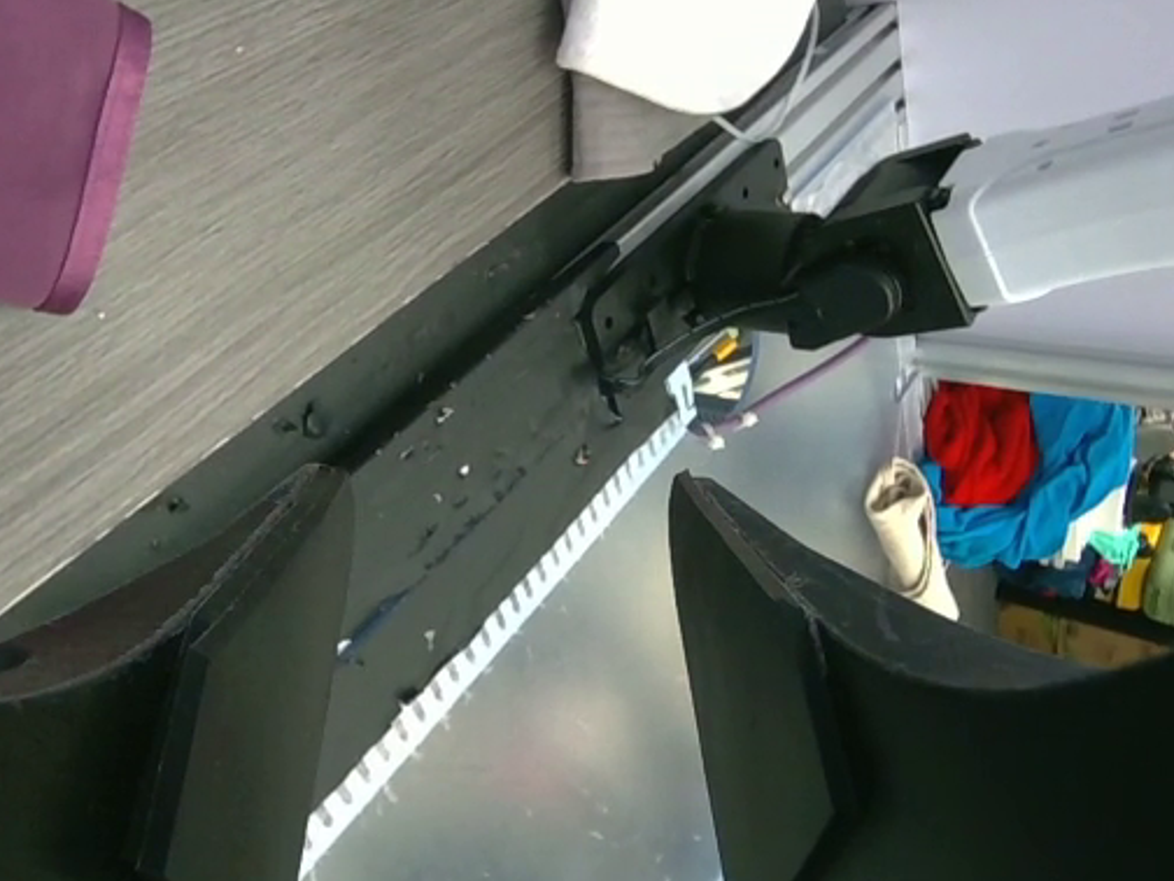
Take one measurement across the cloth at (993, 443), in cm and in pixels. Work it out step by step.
Actual size ≈ 10.7 cm
Endpoints: (925, 443), (1035, 443)
Apparent size = 1035 − 925 = 110 px
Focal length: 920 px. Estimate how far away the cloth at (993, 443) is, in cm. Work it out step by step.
Distance from the camera = focal length × actual size ÷ apparent size = 920 × 10.7 ÷ 110 = 89.5 cm
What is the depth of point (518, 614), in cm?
43.2
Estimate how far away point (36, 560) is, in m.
0.261
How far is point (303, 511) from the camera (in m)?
0.125
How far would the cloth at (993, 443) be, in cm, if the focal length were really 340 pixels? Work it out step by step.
Distance from the camera = focal length × actual size ÷ apparent size = 340 × 10.7 ÷ 110 = 33.1 cm
